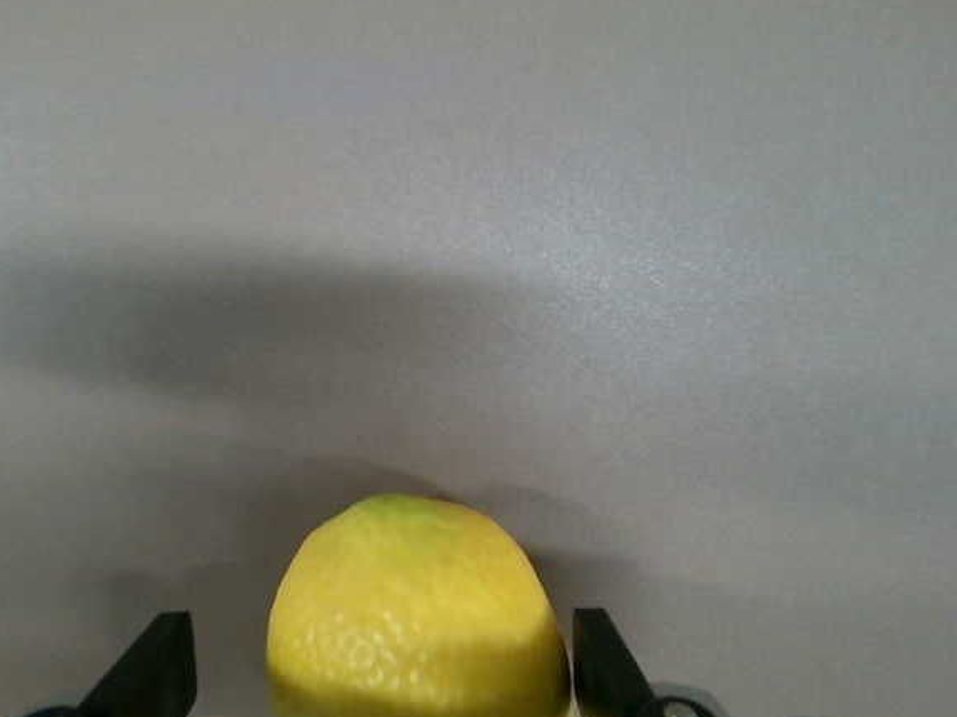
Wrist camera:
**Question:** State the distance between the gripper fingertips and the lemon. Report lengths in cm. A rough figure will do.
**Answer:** 5 centimeters away.

